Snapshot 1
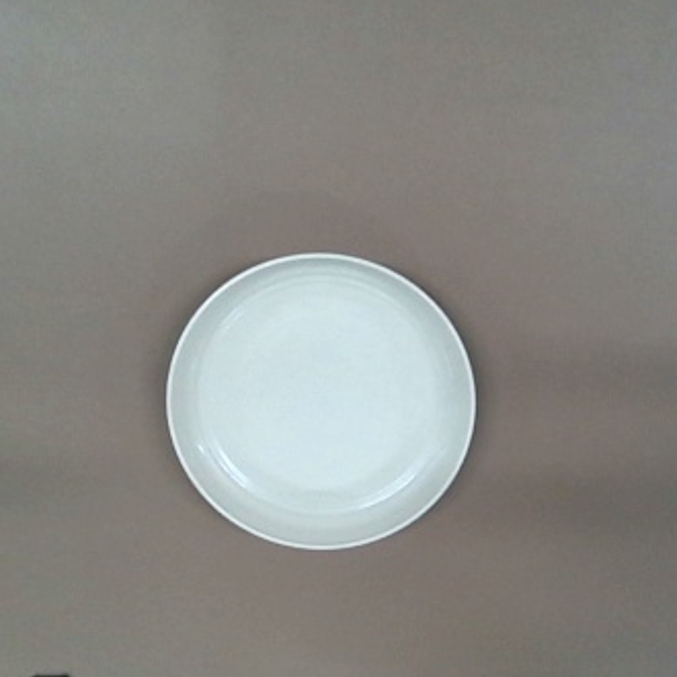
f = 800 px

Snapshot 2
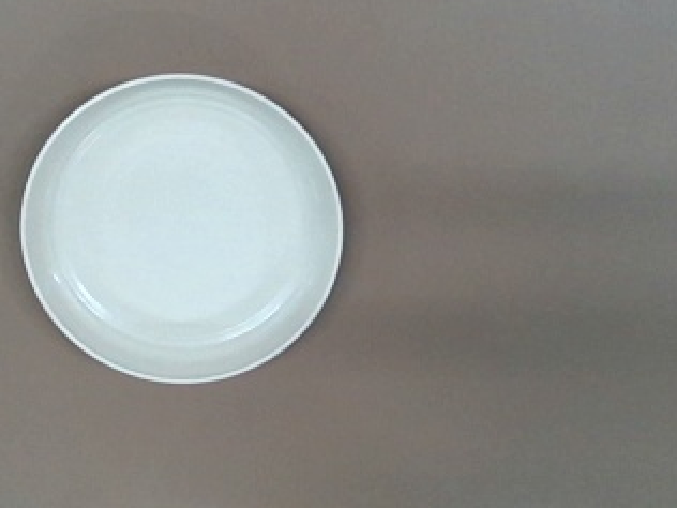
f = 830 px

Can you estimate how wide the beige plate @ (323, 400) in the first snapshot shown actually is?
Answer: 19.9 centimetres
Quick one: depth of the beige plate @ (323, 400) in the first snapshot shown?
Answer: 52.9 centimetres
